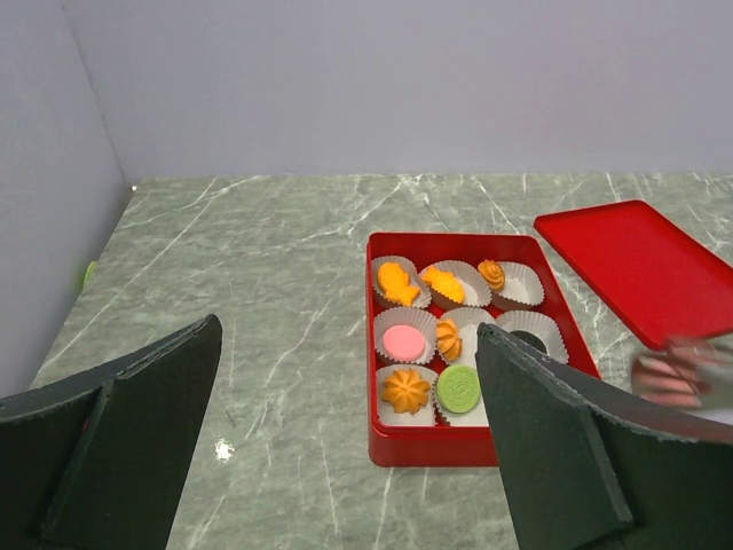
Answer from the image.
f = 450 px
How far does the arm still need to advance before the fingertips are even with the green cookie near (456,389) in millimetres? 104
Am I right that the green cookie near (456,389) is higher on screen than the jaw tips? no
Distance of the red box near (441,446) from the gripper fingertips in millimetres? 250
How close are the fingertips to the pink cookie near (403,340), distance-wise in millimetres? 330
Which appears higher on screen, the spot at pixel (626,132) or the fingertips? the spot at pixel (626,132)
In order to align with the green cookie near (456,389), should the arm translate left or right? right
